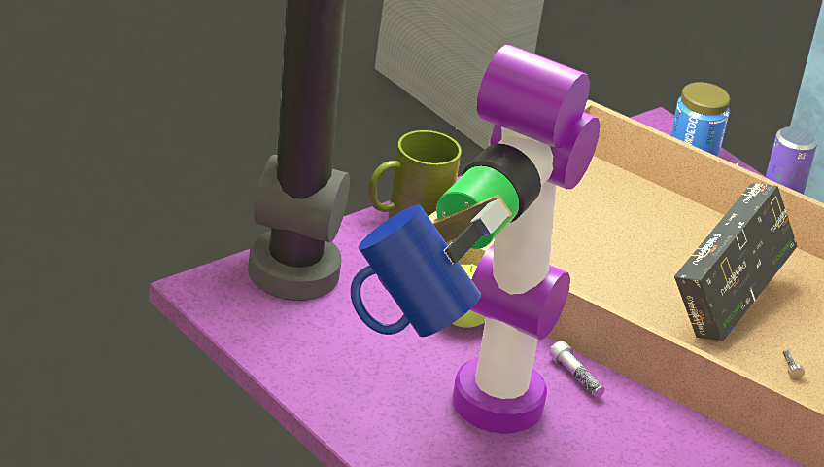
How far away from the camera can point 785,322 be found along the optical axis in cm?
268.6

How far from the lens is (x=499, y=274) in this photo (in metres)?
2.348

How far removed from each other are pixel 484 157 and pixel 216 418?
5.937 feet

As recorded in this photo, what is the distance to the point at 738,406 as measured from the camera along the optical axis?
2484 mm

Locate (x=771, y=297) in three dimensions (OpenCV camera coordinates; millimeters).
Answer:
(447, 79, 2728)

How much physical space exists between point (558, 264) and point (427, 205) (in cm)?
17.9

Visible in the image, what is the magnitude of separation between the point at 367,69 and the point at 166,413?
1326 mm

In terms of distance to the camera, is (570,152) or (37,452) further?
(37,452)

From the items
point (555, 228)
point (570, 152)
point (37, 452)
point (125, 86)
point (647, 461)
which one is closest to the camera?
point (570, 152)

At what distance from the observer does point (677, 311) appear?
267.6 cm

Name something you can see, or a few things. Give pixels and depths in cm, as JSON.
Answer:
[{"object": "mug", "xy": [419, 172], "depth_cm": 269.1}, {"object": "bolt", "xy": [575, 368], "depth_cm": 253.1}]

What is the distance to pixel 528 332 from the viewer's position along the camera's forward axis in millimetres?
2372

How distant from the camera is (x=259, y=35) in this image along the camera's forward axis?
16.490 feet

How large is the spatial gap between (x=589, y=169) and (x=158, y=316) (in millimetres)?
1399

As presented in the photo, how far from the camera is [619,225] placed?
2819mm

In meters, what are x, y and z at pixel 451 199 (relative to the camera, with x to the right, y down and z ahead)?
(0.038, -0.033, 2.131)

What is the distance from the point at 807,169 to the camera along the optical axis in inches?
110.61

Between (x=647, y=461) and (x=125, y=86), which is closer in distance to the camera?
(x=647, y=461)
